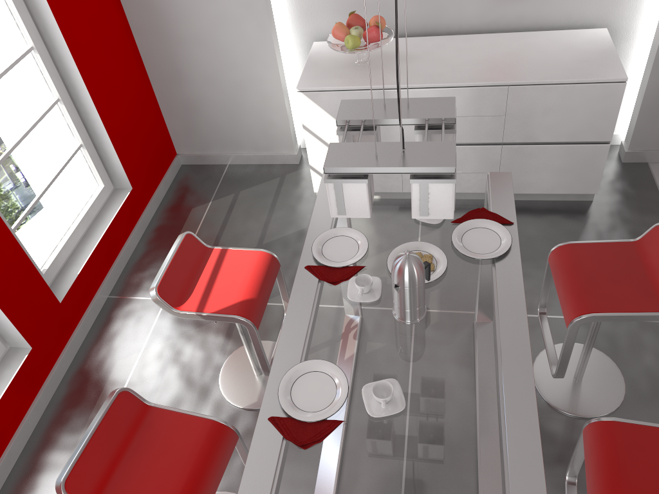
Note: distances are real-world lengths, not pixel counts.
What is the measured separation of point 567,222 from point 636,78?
107 centimetres

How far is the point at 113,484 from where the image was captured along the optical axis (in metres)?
1.87

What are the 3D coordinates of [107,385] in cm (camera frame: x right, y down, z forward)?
(-119, 74, 306)

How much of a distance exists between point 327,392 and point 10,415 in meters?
1.92

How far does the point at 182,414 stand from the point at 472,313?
42.3 inches

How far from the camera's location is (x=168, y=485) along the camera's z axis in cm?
185

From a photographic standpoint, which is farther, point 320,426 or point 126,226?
point 126,226

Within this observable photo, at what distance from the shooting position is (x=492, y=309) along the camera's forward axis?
6.15 ft

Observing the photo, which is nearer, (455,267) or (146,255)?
(455,267)

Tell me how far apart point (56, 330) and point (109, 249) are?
653mm

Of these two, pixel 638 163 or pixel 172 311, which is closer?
pixel 172 311

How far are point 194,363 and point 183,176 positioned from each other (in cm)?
178

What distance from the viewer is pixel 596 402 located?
2649 mm

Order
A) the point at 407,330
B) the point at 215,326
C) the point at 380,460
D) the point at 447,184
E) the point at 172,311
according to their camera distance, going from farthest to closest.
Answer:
the point at 215,326, the point at 172,311, the point at 407,330, the point at 380,460, the point at 447,184

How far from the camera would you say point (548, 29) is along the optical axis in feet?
11.7

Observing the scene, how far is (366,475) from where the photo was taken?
1531 mm

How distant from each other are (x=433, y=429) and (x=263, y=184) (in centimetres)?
286

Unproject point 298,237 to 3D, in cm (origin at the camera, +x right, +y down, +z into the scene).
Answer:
(-20, -6, 372)

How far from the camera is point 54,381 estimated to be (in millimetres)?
3067

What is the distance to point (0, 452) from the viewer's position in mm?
2731

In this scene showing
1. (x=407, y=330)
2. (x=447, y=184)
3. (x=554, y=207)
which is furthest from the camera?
(x=554, y=207)

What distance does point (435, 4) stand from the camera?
3552 mm

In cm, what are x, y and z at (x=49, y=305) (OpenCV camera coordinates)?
(-149, 31, 305)
